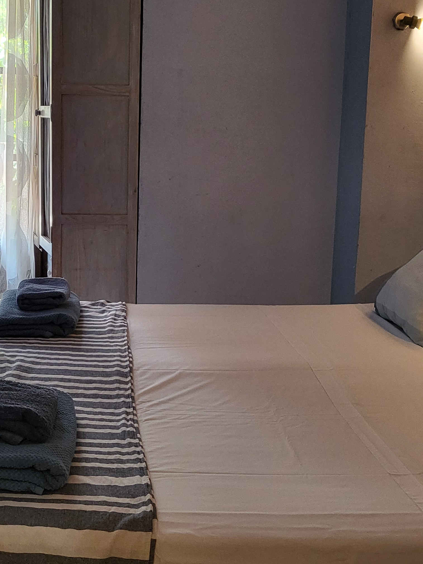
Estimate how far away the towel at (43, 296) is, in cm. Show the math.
Endpoints: (16, 294), (70, 292)
Actual size ≈ 18.6 cm
Size in the image = √((70 - 16)² + (294 - 292)²) = 54 px
Focal length ≈ 840 px
Depth = focal length × actual size / size in the image = 840 × 18.6 / 54 = 289.3 cm
